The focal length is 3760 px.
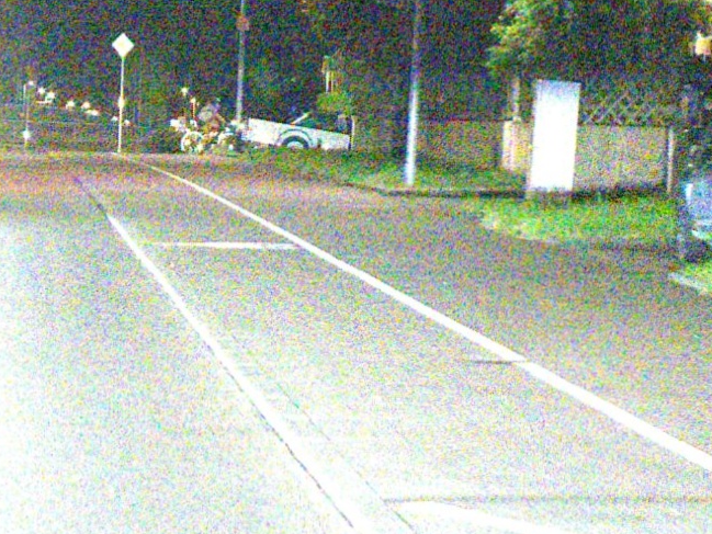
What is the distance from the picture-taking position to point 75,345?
21.3 metres

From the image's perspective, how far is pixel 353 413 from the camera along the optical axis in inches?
668

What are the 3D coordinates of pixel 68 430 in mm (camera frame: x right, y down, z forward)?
(-1229, 696, 16079)

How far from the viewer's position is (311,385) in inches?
733

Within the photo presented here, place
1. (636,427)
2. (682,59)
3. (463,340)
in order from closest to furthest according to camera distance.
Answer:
(636,427)
(463,340)
(682,59)

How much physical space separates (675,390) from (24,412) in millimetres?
3574

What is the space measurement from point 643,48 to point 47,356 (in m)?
30.4

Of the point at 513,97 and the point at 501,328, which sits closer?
the point at 501,328

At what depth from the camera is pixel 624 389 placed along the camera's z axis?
1876cm

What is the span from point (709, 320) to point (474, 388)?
6.41 m

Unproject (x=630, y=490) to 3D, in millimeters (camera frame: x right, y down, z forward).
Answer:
(1004, 813, 13943)

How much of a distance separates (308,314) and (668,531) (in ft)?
38.5

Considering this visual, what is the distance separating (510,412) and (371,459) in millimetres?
2381

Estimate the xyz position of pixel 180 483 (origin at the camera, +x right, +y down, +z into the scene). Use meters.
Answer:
(-0.66, 0.82, 14.28)

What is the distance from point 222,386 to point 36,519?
5.74 metres

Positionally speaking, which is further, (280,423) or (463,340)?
(463,340)

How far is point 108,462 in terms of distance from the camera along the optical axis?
1496cm

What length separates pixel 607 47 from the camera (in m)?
50.1

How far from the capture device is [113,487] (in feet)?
45.9

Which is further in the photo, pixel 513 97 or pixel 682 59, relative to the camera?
pixel 513 97

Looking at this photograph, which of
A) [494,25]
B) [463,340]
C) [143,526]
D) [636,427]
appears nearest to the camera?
[143,526]

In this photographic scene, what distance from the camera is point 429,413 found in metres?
17.1

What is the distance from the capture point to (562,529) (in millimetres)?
12679
